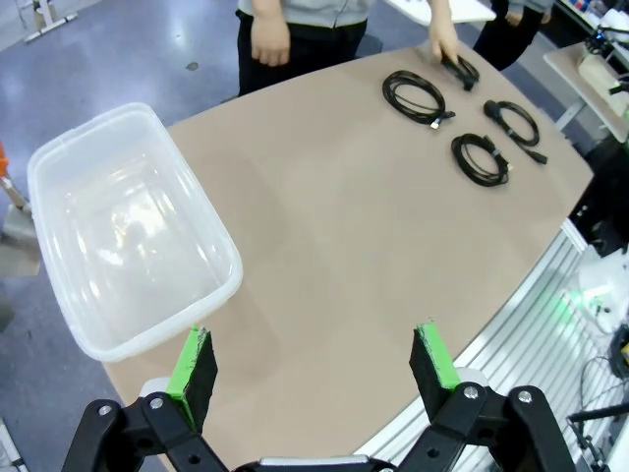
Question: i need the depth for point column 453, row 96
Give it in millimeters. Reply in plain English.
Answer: Relative to the camera, point column 453, row 96 sits at a depth of 780 millimeters.

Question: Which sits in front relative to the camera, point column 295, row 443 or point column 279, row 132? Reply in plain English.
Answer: Point column 295, row 443 and point column 279, row 132 differ in depth, and the closer of them is point column 295, row 443.

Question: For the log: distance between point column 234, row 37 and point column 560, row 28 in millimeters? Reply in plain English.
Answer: Between point column 234, row 37 and point column 560, row 28, the distance is 2471 millimeters.

